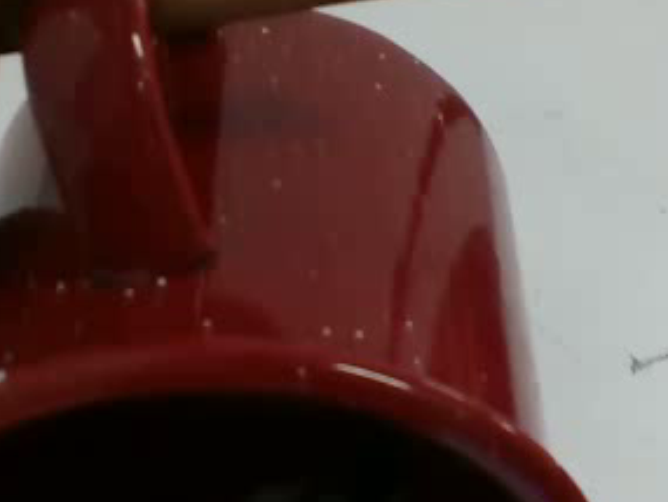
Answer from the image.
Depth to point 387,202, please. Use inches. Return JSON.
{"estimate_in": 7.3}

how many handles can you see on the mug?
just one

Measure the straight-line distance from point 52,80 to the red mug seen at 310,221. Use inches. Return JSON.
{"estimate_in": 1.4}

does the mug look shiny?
yes, it has a glossy finish with bright reflections.

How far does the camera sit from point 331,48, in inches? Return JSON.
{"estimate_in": 8.3}

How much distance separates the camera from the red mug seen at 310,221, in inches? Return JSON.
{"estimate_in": 7.0}

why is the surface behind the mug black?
it's not black, it's white

